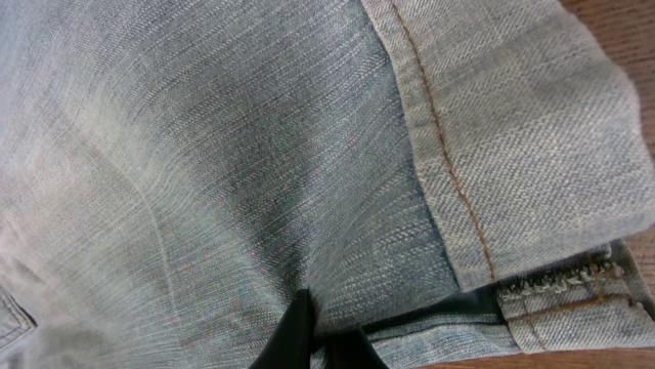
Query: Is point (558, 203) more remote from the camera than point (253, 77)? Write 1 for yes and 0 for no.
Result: 0
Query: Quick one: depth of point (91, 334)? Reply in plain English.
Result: The depth of point (91, 334) is 21.4 cm.
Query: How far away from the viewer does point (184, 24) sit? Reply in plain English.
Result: Looking through the camera, point (184, 24) is about 13.1 cm away.
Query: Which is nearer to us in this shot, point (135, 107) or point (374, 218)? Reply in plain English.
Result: Between point (135, 107) and point (374, 218), the lens is nearest to point (374, 218).
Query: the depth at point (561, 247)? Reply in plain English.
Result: The estimated depth of point (561, 247) from the camera is 8.0 cm.
